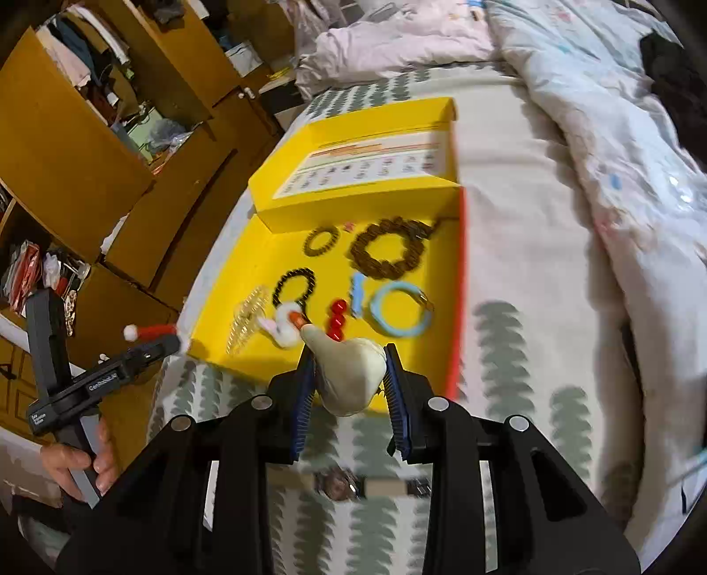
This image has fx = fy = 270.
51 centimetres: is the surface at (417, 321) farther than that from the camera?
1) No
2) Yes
1) No

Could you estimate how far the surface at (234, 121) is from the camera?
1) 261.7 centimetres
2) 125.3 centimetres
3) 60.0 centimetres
2) 125.3 centimetres

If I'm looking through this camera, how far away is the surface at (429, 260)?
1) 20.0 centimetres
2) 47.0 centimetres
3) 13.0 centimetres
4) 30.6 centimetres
4) 30.6 centimetres

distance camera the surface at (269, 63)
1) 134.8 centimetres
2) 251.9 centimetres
1) 134.8 centimetres

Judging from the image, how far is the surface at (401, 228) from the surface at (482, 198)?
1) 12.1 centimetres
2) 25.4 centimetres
1) 12.1 centimetres

